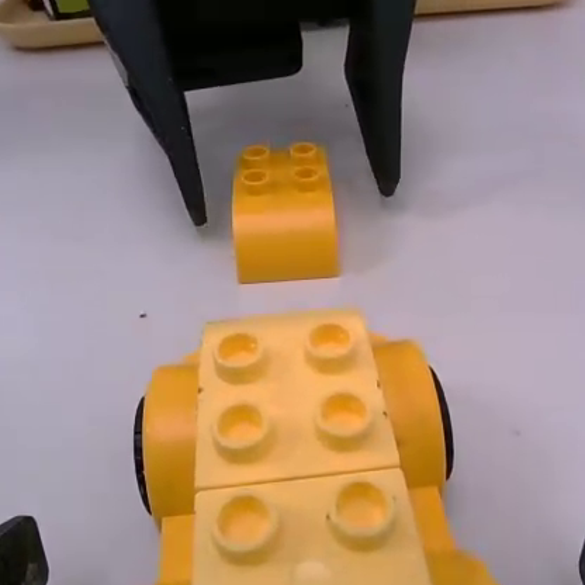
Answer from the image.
(1) Across and up/down, how far is the car at (297, 464) from where the TCP is pointing, in m? No need to be exact. Format: JSON Positive means right and down.
Solution: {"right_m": 0.00, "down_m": -0.02}
(2) What's the camera depth reading for the car at (297, 464), in m? No need to be exact. Format: JSON
Solution: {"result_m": 0.09}
